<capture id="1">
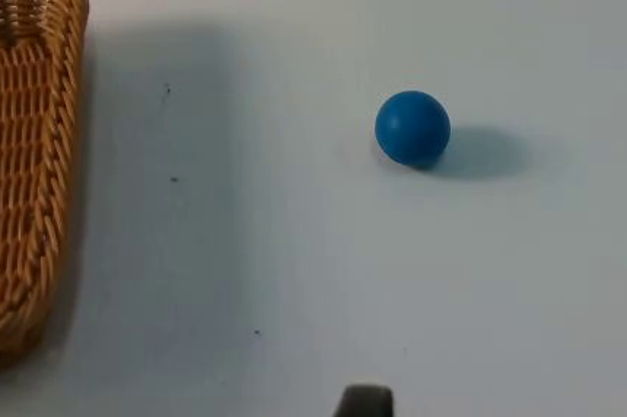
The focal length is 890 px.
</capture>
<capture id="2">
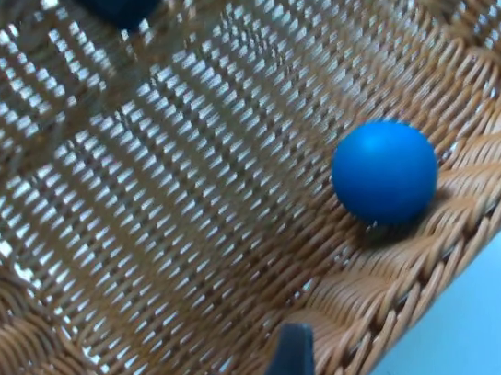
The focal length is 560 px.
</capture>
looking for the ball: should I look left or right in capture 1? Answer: right
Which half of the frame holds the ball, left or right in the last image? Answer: right
